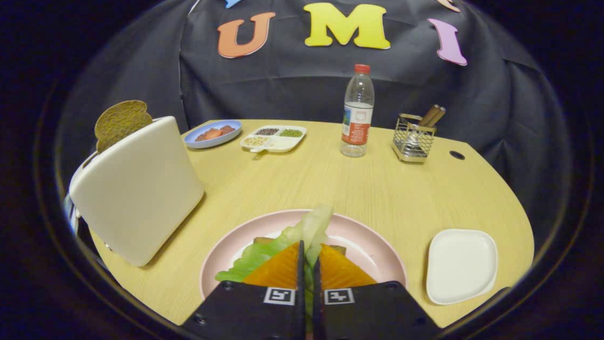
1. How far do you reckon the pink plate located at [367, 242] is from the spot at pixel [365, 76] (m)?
0.331 metres
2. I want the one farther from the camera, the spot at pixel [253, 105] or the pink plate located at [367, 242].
the spot at pixel [253, 105]
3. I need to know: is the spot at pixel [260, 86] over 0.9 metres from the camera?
no
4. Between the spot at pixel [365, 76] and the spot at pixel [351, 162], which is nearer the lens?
the spot at pixel [365, 76]
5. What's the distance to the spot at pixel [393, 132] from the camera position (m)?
0.531 metres
